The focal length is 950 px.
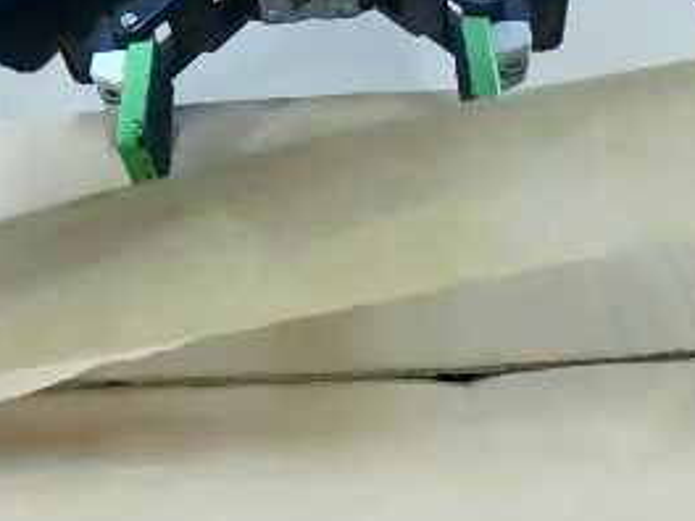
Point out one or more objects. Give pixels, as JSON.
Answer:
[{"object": "brown tape strip", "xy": [438, 214]}]

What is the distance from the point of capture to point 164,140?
10.42 inches

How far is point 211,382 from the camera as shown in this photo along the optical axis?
0.719ft

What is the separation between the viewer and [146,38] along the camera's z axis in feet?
0.870

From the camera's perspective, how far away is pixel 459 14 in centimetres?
26.2
